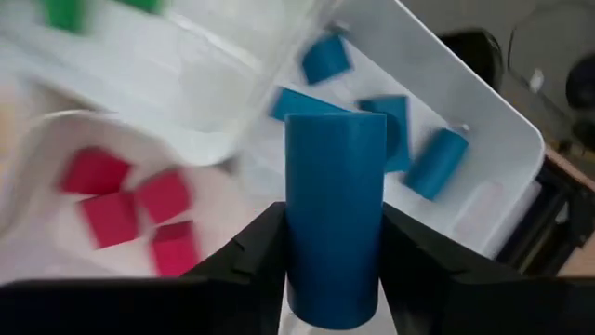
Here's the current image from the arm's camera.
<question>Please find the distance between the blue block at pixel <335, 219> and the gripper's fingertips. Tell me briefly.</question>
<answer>The separation between the fingertips and the blue block at pixel <335, 219> measures 3.0 cm.</answer>
